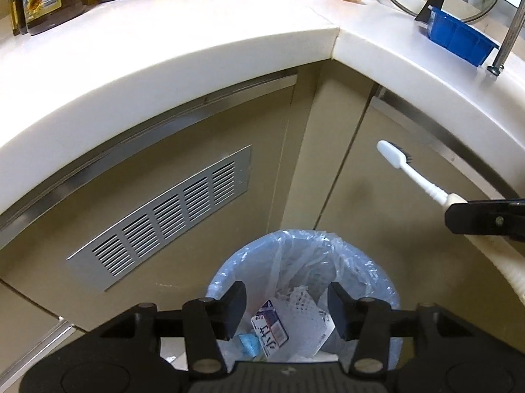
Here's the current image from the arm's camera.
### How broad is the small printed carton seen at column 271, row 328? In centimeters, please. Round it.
About 4 cm across.

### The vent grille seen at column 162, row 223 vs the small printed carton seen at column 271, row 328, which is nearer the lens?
The vent grille is nearer the lens.

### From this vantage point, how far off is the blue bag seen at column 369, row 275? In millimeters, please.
The camera is 349 mm from the blue bag seen at column 369, row 275.

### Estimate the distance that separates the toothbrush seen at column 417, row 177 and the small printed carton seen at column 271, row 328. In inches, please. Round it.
About 12 in, straight-line.

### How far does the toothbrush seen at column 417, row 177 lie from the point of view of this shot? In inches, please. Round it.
Around 7 in.

